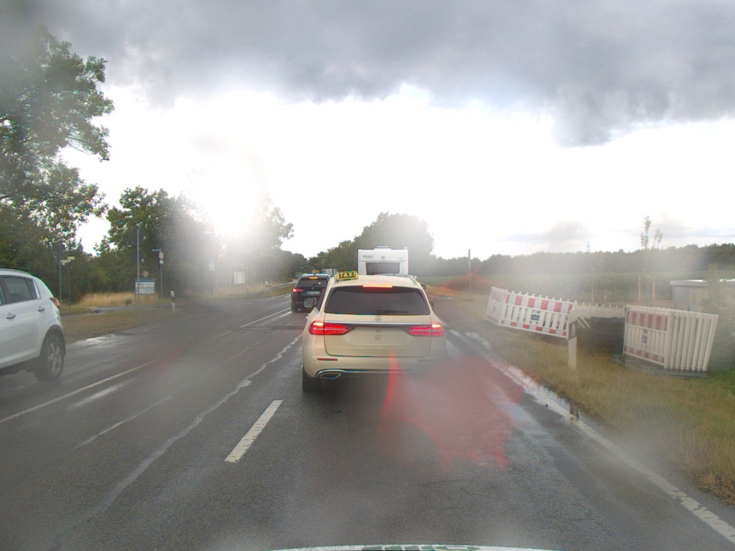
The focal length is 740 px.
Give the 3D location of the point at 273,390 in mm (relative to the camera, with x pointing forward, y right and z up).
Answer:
(9755, -1238, -1434)

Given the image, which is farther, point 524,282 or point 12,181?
point 524,282

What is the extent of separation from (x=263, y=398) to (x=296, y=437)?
35.8 inches

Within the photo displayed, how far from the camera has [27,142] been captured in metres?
26.3

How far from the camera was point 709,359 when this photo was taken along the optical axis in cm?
1335

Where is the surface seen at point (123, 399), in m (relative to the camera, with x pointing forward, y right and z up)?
(9.31, -3.03, -1.47)

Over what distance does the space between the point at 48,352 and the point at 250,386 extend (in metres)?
3.20

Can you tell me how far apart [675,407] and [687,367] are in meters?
6.49

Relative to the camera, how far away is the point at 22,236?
227 ft

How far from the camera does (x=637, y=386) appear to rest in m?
9.78

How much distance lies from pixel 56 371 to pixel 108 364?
199cm

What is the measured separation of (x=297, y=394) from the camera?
884cm

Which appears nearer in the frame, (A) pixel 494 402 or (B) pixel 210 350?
(A) pixel 494 402

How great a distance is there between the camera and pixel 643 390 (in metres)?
9.51

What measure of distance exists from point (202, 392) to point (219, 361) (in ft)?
11.9

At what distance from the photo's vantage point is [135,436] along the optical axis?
7030mm

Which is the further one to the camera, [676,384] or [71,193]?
[71,193]

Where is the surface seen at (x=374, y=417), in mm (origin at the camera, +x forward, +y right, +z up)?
(8180, 78, -1489)

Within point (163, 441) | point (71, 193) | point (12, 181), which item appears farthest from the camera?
point (71, 193)

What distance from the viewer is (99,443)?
678cm

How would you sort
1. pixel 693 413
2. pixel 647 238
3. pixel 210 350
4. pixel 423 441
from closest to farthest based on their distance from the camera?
pixel 693 413, pixel 423 441, pixel 210 350, pixel 647 238

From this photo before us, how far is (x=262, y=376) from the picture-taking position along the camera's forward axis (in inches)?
439

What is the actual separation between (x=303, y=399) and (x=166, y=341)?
9352 mm
